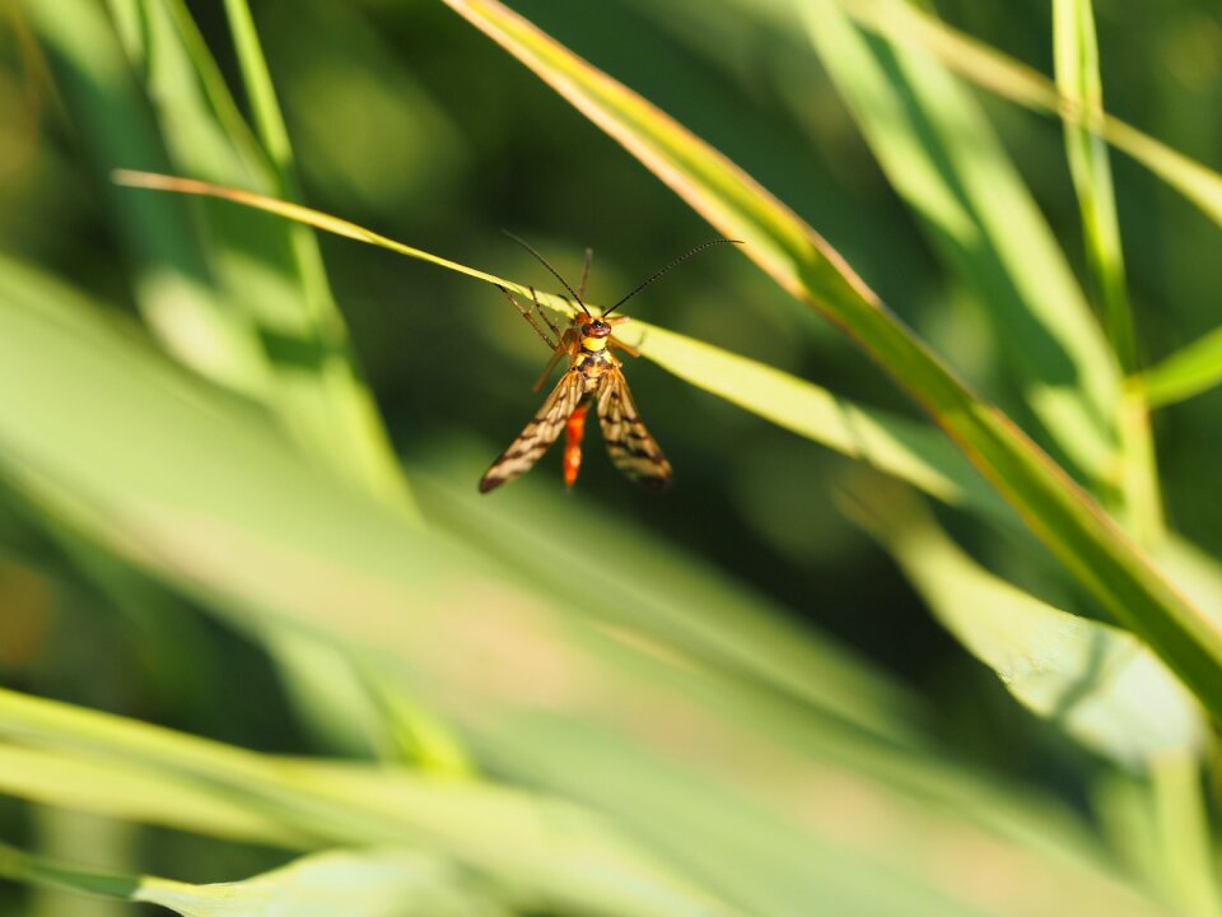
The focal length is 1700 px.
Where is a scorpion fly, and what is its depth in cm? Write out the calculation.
Location: (584, 391)
Opposite edges: (572, 485), (589, 251)
Span in the image = √((589 − 572)² + (485 − 251)²) = 235 px
Actual span ≈ 2.2 cm
Depth = focal length × actual span / span in the image = 1700 × 2.2 / 235 = 15.9 cm
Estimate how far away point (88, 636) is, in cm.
17.7
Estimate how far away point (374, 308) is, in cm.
19.8
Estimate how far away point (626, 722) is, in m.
0.102
